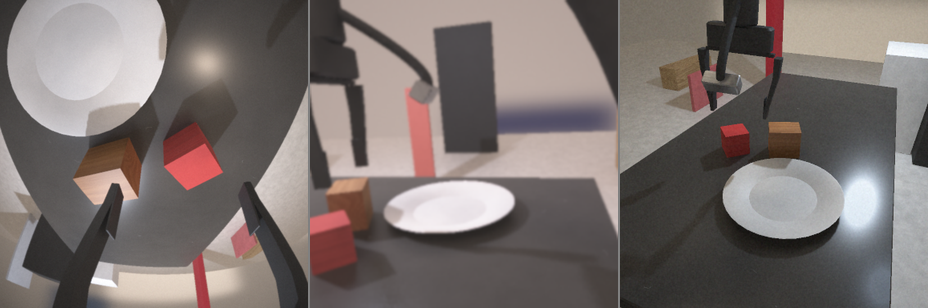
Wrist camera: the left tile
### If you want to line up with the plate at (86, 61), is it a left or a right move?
left

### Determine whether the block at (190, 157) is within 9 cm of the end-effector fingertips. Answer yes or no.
yes

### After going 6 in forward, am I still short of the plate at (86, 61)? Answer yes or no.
no

